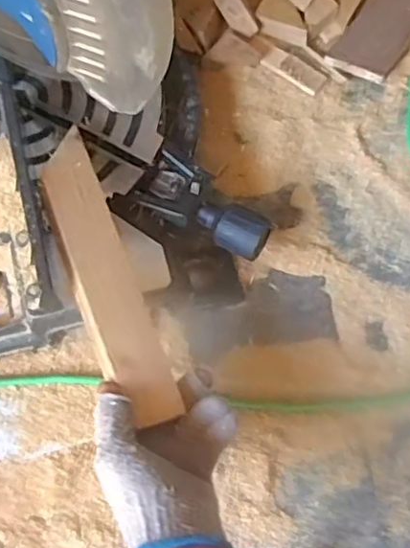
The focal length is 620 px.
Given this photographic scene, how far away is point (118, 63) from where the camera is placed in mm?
393

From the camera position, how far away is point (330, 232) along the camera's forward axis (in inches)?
24.61

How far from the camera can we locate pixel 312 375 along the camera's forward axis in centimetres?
57.1

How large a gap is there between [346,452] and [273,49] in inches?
16.75

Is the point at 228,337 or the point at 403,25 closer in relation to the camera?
the point at 228,337

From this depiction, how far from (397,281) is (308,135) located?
0.577 ft

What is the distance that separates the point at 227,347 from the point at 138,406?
14.8cm

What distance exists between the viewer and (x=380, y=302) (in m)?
0.602

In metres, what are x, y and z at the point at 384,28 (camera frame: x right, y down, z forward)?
(0.181, -0.247, 0.654)

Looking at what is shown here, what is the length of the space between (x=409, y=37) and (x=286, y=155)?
17.0 cm

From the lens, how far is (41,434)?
0.542 m

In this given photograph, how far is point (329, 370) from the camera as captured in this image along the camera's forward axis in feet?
1.869

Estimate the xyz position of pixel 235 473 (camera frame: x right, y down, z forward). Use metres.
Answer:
(0.026, 0.178, 0.540)

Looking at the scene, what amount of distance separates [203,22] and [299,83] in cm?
11.8

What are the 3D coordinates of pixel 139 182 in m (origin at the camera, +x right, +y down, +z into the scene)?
(-0.059, -0.080, 0.558)

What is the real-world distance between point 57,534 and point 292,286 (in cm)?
31.0

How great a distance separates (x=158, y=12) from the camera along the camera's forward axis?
14.30 inches

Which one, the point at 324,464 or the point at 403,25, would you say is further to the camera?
the point at 403,25

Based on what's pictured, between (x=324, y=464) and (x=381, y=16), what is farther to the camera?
(x=381, y=16)

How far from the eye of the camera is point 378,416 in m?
0.563

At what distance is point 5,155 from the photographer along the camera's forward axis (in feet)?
1.743
